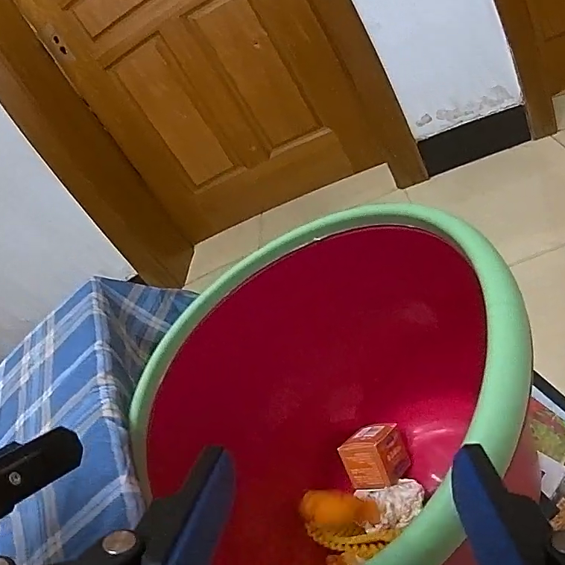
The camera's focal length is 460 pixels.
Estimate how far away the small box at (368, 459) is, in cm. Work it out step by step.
Physical size: about 6.0 cm
Edge pixels: (346, 469), (404, 444)
Size in pixels = sqrt((404 - 346)^2 + (469 - 444)^2) = 63 px
Distance from the camera = focal length * physical size / size in pixels = 460 * 6.0 / 63 = 43.8 cm
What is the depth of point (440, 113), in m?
1.16
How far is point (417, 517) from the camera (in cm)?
15.4
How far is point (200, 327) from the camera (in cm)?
31.9
